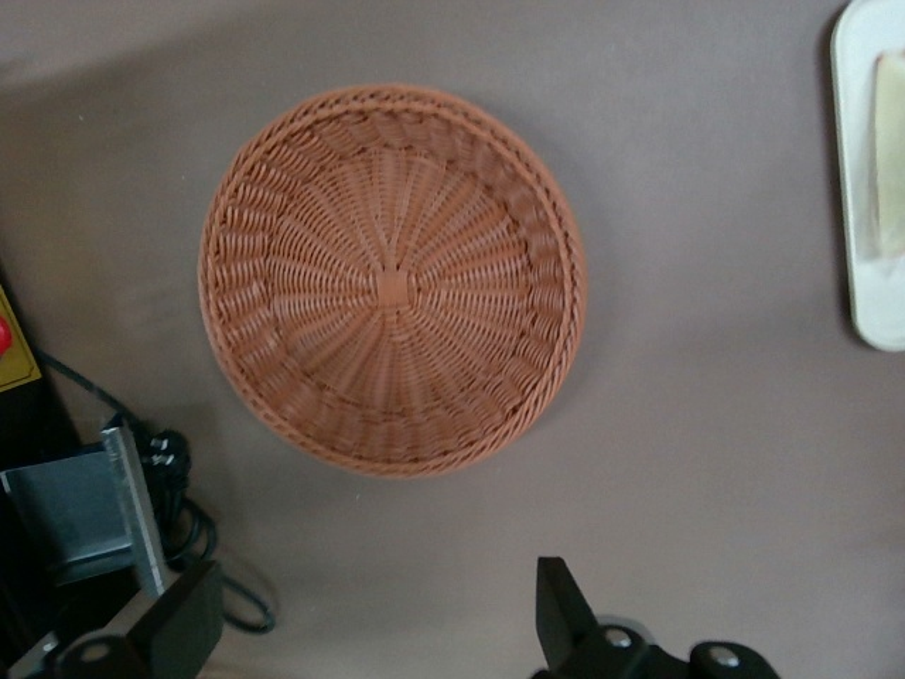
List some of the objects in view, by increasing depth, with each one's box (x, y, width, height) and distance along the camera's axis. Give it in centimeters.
1. white tray: [831, 0, 74, 351]; 39.1 cm
2. round wicker basket: [199, 85, 388, 392]; 45.3 cm
3. yellow emergency stop box: [0, 287, 41, 105]; 46.5 cm

